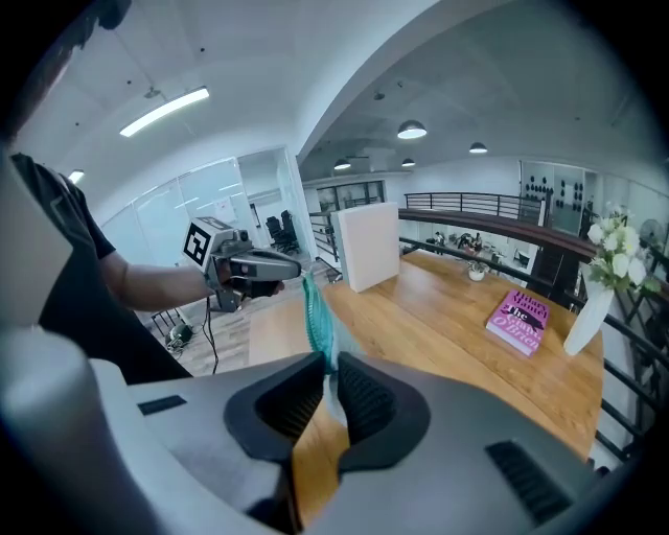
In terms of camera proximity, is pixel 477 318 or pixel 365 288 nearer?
pixel 477 318

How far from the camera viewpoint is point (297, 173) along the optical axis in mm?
2594

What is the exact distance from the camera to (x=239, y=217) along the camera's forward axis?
248.8 cm

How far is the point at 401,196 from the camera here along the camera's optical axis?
6.20m

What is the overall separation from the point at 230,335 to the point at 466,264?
2348mm

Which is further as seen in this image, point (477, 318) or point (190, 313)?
point (190, 313)

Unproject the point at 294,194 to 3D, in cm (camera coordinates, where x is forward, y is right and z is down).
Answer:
(279.8, -76.1, -152.2)

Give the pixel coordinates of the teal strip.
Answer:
(317, 313)

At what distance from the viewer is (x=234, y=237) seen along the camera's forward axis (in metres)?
0.24

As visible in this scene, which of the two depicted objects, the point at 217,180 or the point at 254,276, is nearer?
the point at 254,276

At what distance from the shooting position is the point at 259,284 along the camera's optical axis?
0.880 ft

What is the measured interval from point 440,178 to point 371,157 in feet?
8.82

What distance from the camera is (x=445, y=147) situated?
357.1 centimetres

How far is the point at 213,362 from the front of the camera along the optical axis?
1.33 m

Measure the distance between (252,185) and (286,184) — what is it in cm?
168.9

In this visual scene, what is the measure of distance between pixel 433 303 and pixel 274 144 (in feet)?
10.69

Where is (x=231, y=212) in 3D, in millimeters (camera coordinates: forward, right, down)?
(2374, -1784, -1073)

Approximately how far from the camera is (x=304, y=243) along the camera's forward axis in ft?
11.41
